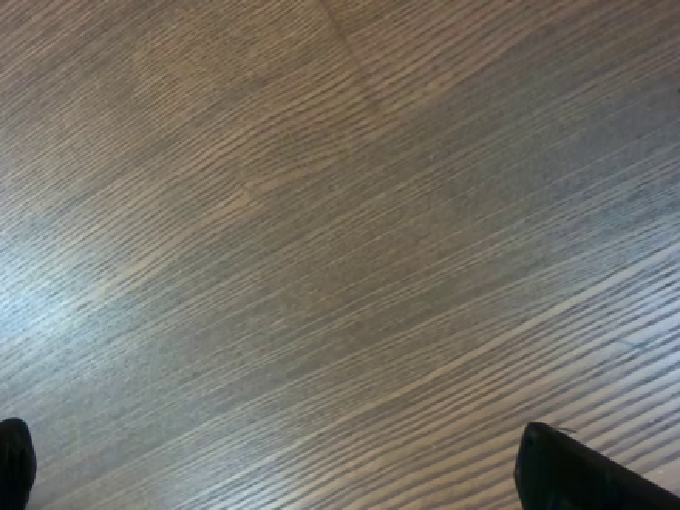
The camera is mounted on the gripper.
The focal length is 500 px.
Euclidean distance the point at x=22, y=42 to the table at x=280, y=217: 156 mm.
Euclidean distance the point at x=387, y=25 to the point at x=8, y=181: 206 mm.
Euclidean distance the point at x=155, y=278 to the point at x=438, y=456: 179 mm.
